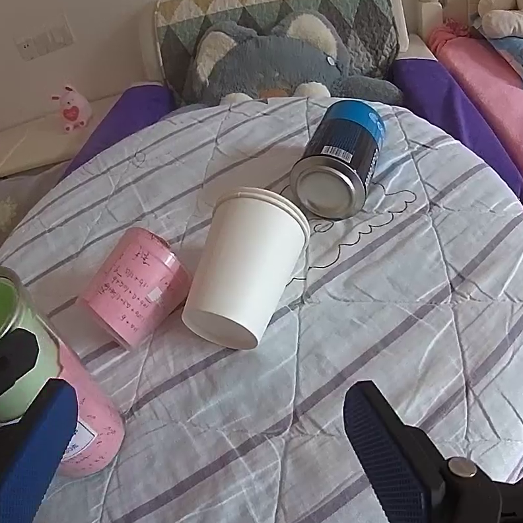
Question: What's the end-to-end length of the white paper cup located at (257, 234)? Measure in millimeters. Digits only.
Answer: 106

Question: Teleop here, how wide is the white paper cup located at (257, 234) so I can set the jaws? Measure in millimeters. Digits only.
Answer: 59

Question: Determine the physical width of the small pink can located at (140, 282). Measure in millimeters. Digits only.
Answer: 68

